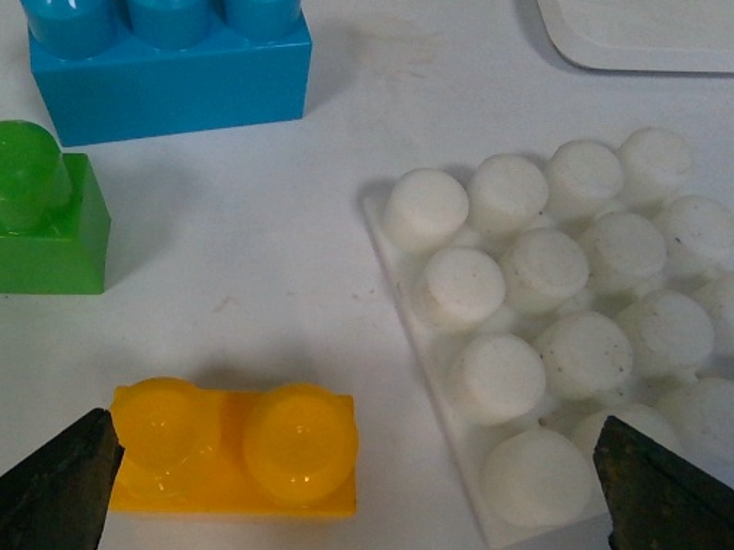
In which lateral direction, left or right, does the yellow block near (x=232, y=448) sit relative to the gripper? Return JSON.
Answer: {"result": "left"}
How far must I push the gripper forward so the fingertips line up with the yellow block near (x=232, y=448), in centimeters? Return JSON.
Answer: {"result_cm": 2.7}
